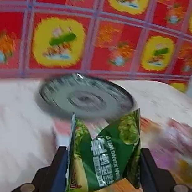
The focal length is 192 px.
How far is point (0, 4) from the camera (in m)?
0.296
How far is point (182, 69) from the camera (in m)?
0.620
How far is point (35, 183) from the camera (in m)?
0.083
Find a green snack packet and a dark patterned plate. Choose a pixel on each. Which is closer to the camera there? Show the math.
Green snack packet: pixel (105, 161), depth ≈ 11.9 cm
Dark patterned plate: pixel (85, 99), depth ≈ 35.5 cm
Comparison: 11.9 < 35.5
Answer: green snack packet
